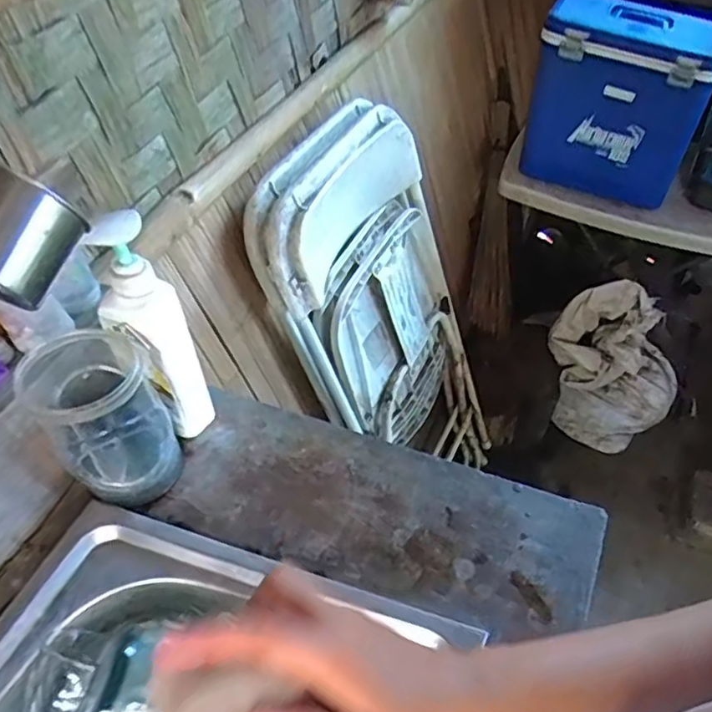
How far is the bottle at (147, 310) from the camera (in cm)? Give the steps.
Endpoints: (97, 218), (198, 436)
Physical span ≈ 22.5 cm
Span in pixels = √((198 − 97)² + (436 − 218)²) = 240 px
Focal length ≈ 620 px
Distance = focal length × physical span / span in pixels = 620 × 22.5 / 240 = 58.1 cm
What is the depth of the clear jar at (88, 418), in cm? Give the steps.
Endpoints: (65, 334), (140, 507)
Physical span ≈ 17.5 cm
Span in pixels = √((140 − 65)² + (507 − 334)²) = 189 px
Distance = focal length × physical span / span in pixels = 620 × 17.5 / 189 = 57.4 cm
